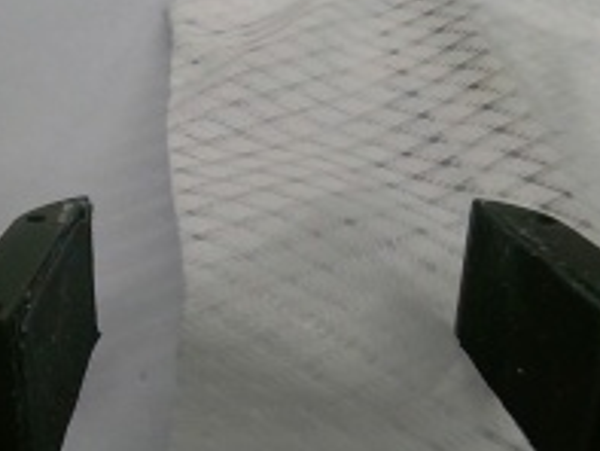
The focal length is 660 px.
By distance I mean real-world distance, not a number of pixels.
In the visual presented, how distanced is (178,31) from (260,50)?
0.071 ft

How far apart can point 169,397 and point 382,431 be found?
0.05 metres

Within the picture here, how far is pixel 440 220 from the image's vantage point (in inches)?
6.72

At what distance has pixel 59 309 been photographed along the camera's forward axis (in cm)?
8.3

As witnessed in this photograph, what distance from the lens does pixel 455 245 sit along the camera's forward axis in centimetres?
16.9

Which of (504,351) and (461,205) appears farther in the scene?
(461,205)

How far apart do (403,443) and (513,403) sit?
0.182 feet

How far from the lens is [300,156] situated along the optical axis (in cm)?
16.2

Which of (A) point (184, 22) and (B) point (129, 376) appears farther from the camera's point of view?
(A) point (184, 22)

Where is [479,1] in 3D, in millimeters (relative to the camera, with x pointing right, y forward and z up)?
(53, 208, 67)

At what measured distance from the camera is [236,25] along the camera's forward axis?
0.17m

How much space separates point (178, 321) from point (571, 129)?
5.25 inches

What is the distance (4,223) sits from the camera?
0.13 meters

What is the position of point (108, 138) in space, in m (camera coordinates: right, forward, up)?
(-0.043, 0.143, 0.019)

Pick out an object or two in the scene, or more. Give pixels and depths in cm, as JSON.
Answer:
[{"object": "cloth", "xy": [357, 178], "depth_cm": 16.6}]

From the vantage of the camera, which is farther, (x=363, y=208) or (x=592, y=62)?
(x=592, y=62)

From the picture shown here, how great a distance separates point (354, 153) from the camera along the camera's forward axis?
0.17 metres

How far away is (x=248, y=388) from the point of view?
0.14m
